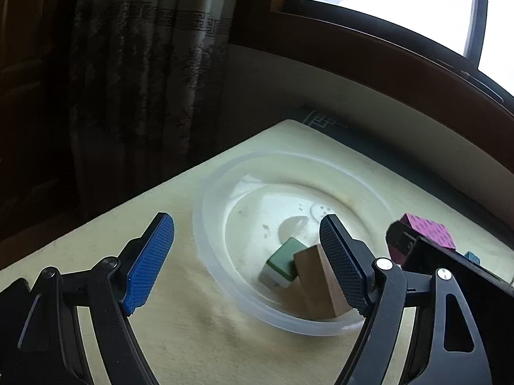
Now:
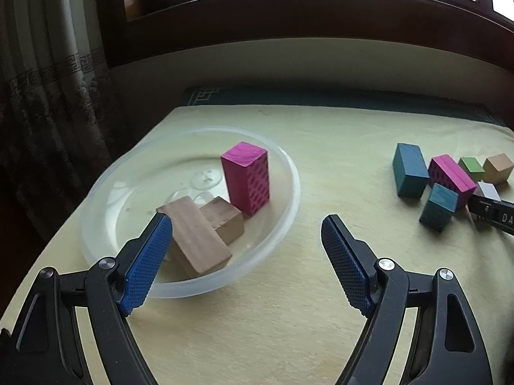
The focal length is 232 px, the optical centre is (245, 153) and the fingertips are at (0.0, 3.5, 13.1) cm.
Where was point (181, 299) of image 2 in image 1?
[287, 333]
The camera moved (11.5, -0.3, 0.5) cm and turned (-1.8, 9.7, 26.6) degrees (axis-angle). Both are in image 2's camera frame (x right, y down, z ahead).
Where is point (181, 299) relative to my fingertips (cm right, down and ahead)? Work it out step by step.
Same point in image 1: (287, 333)
Lens distortion: too large to triangulate
Depth by eye ≈ 14.6 cm
Right of the camera ≈ -4.9 cm
Down from the camera ≈ 11.2 cm
Offset = (right, down, depth) − fingertips = (-4.9, 11.2, 14.6) − (0.0, 3.5, 13.1) = (-4.9, 7.7, 1.5) cm
Would the fingertips close on that exact spot? no
